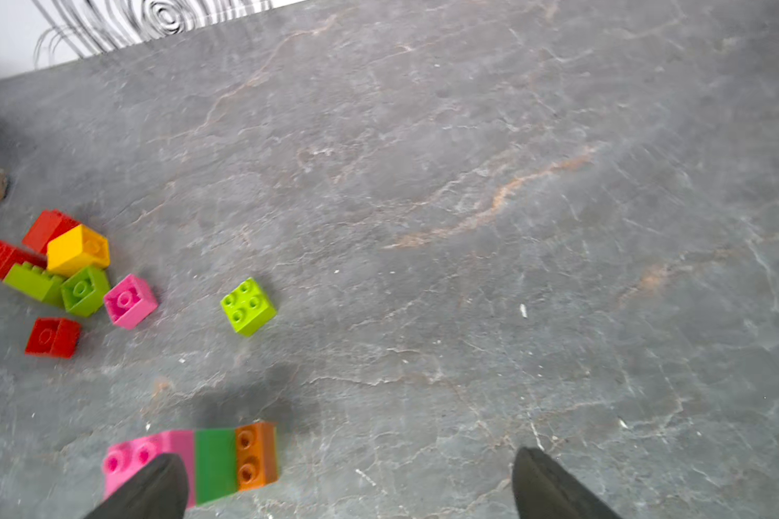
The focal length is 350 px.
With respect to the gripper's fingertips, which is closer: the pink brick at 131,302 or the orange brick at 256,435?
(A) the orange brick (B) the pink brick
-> A
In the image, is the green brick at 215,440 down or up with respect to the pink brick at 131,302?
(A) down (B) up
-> A
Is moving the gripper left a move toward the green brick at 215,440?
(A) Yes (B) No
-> A
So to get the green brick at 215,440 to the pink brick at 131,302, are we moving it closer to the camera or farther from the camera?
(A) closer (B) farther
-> B
